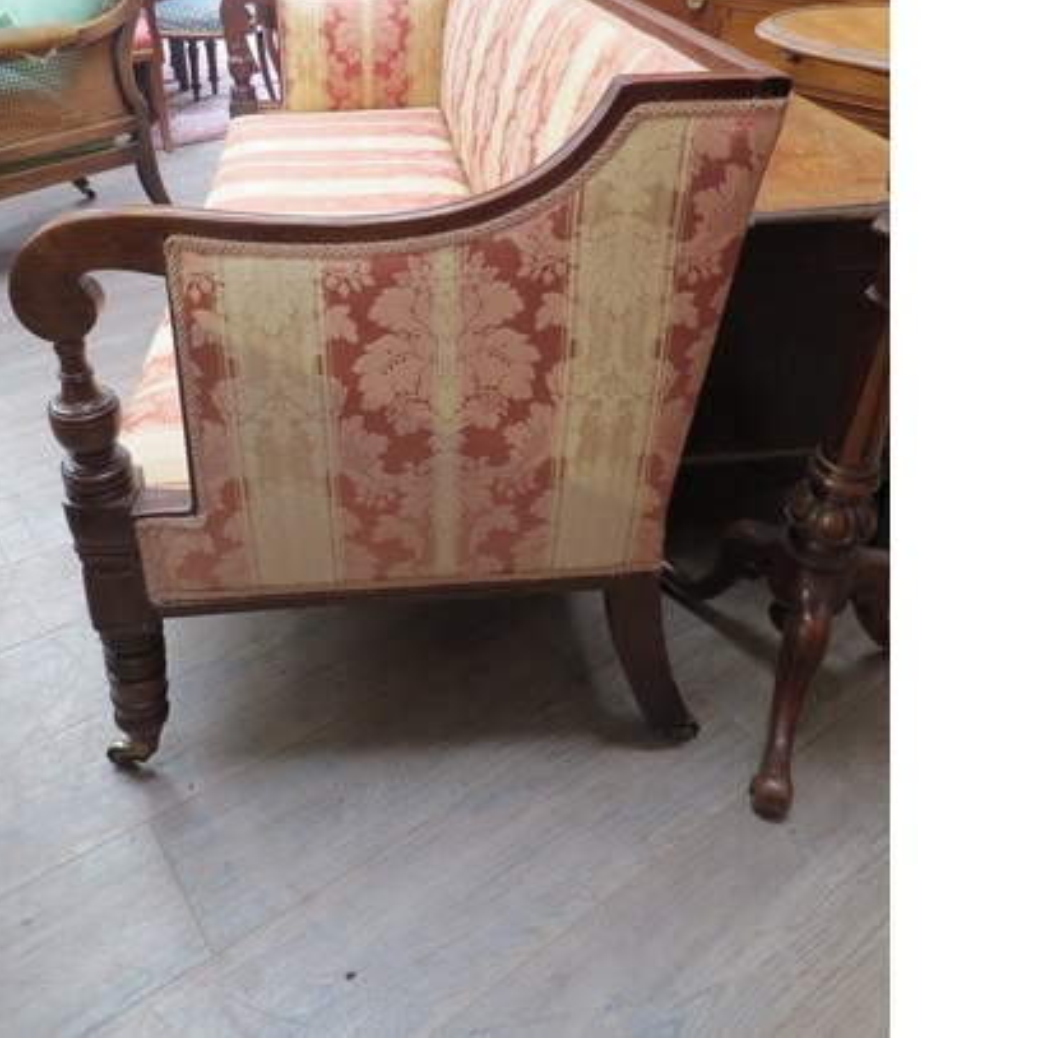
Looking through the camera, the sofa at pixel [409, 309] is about 145.6 centimetres away.
